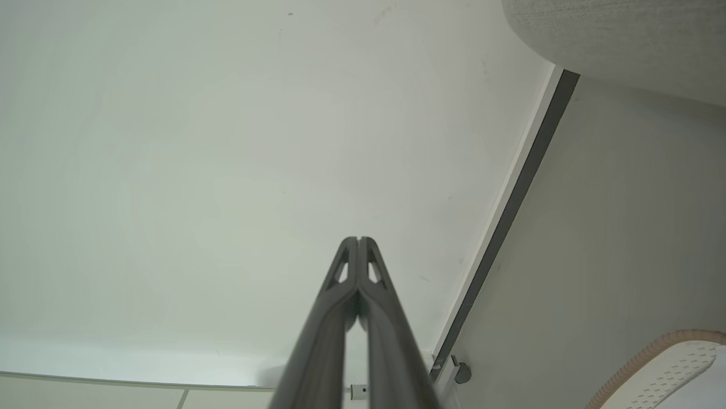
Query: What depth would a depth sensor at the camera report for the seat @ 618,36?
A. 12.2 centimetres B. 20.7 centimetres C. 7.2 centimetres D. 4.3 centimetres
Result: B
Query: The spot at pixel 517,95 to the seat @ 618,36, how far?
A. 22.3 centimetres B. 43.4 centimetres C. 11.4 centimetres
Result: B
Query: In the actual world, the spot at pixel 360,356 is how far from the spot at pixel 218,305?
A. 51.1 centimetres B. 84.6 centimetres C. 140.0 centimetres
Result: A
